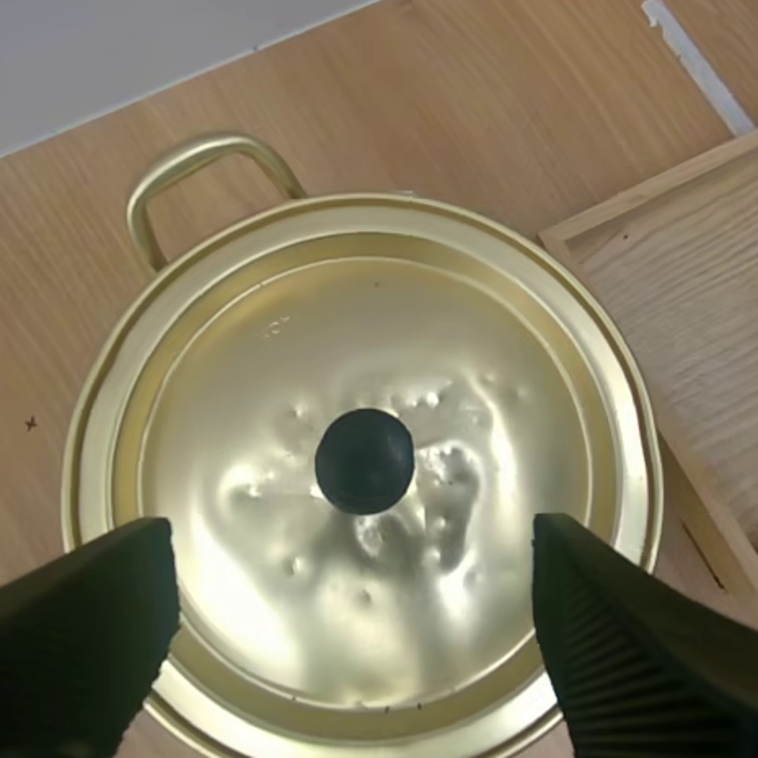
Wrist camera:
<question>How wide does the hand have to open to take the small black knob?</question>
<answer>~2.4 centimeters</answer>
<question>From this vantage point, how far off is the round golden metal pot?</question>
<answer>~17.3 centimeters</answer>
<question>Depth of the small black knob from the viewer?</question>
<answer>~15.6 centimeters</answer>
